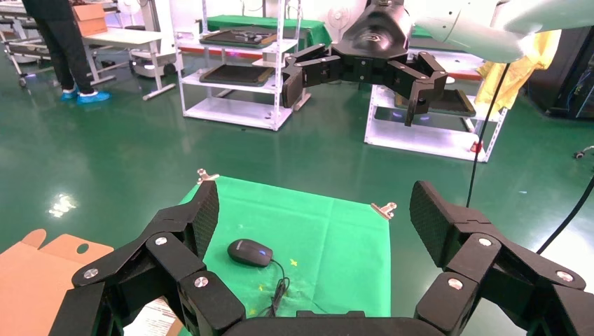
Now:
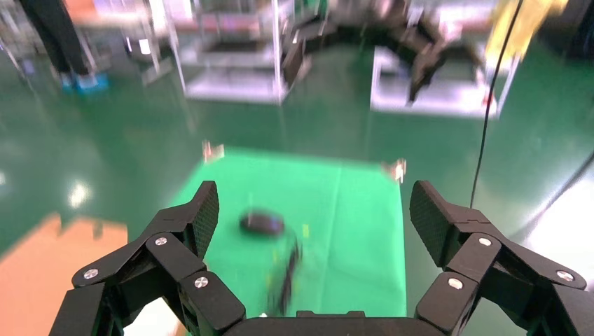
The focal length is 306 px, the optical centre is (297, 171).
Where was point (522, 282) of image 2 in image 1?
on the gripper
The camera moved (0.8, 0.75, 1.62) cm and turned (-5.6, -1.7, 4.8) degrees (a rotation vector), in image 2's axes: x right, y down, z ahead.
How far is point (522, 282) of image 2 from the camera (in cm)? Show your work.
Same point in image 1: it moves with the camera, so can't triangulate
Estimated depth ≈ 9.5 cm
